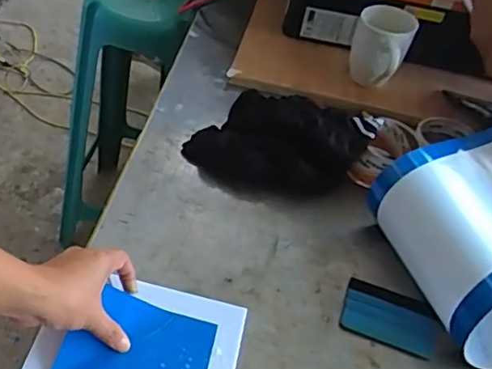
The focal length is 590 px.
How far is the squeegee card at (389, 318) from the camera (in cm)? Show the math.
Edges: (343, 300), (438, 336)
Actual span ≈ 11.2 cm
Apparent span = √((438 − 343)² + (336 − 300)²) = 102 px
Depth = focal length × actual span ÷ apparent span = 590 × 11.2 ÷ 102 = 64.8 cm
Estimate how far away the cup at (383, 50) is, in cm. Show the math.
Edges: (395, 7), (361, 85)
Actual span ≈ 13.0 cm
Apparent span = √((395 − 361)² + (85 − 7)²) = 85 px
Depth = focal length × actual span ÷ apparent span = 590 × 13.0 ÷ 85 = 90.2 cm
